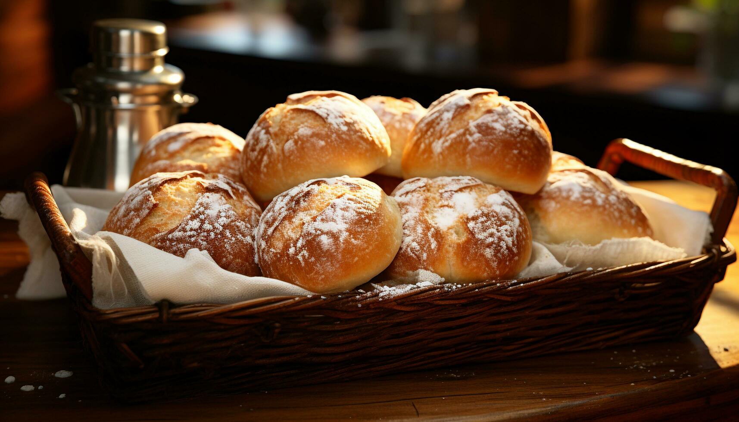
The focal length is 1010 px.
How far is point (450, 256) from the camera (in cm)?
71.0
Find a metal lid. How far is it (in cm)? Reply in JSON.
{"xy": [128, 44], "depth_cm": 90.3}
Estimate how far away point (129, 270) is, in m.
0.656
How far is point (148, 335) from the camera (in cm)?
63.8
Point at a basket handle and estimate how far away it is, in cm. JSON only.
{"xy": [60, 235], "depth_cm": 65.5}
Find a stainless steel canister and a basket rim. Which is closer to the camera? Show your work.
Stainless steel canister: pixel (120, 100), depth ≈ 90.9 cm
Basket rim: pixel (413, 293), depth ≈ 66.8 cm
Compare the depths: 66.8 < 90.9
Closer: basket rim
